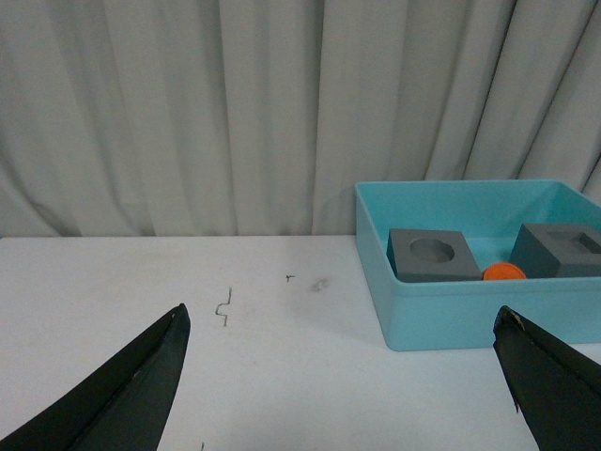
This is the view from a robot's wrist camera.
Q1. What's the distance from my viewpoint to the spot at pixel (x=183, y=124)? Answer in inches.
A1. ~19.9 inches

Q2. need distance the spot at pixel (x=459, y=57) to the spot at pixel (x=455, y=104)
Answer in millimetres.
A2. ~58 millimetres

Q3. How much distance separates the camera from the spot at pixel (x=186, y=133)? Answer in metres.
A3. ~0.513 metres

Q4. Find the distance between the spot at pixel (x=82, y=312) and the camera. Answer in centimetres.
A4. ~47.2 centimetres

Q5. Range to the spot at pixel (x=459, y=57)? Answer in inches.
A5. ~18.2 inches

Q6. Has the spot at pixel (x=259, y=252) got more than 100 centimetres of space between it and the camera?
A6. nope

